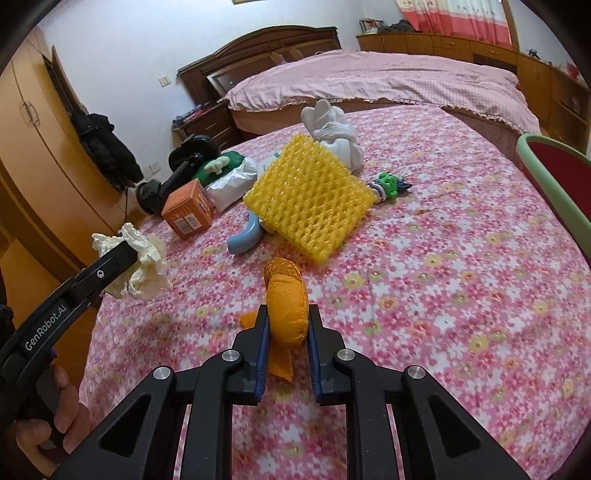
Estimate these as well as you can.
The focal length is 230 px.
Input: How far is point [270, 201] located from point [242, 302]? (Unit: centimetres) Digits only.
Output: 7.8
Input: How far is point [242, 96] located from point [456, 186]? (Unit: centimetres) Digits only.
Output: 171.9
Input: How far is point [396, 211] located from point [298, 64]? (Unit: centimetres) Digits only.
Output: 215.3
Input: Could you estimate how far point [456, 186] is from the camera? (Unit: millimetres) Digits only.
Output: 166
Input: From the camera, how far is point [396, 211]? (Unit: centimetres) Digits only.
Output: 17.3
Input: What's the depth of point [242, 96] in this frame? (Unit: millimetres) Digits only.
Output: 1384
